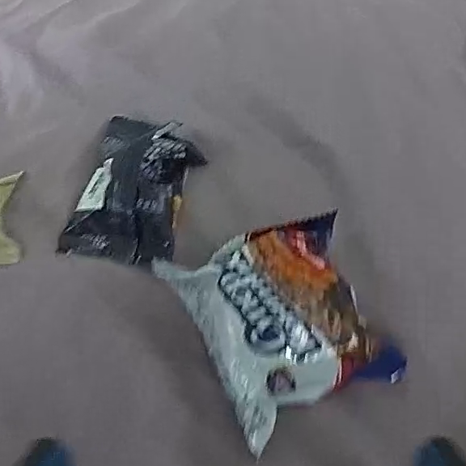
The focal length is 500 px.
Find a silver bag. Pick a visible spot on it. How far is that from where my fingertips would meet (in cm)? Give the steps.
Where the fingertips would meet: at (248, 445), depth ≈ 12.9 cm
Silver bag: at (283, 317), depth ≈ 17.6 cm
Ahead = object depth − fingertip depth = 17.6 − 12.9 = 4.7 cm
Right of the fingertips ≈ 1.3 cm
Down from the fingertips ≈ -3.3 cm
Straight-line distance = √(ahead² + right² + down²) = √(4.7² + 1.3² + (-3.3)²) = 5.9 cm
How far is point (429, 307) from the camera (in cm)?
21.4
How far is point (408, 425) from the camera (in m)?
0.193
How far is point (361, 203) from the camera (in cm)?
23.5
